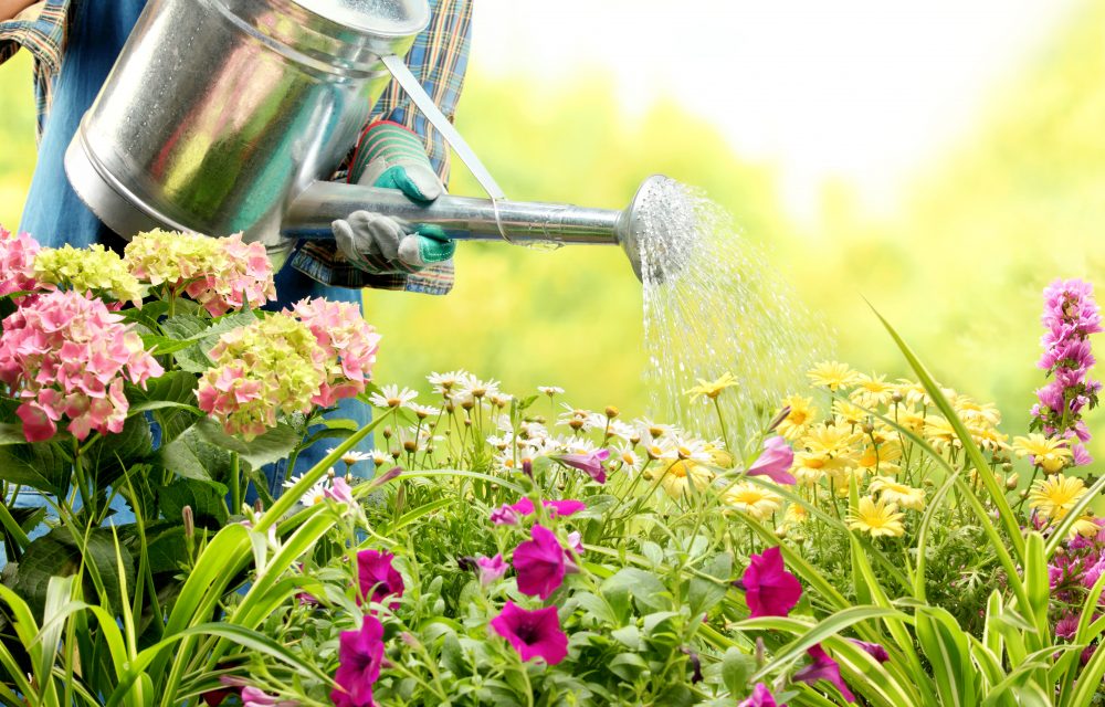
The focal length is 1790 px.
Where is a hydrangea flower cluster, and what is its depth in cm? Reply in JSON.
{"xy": [203, 268], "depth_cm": 128.7}
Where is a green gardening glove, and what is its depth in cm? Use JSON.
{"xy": [380, 230], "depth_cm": 158.0}
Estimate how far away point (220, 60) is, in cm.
152.6
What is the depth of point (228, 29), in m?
1.509
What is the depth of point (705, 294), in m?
1.539
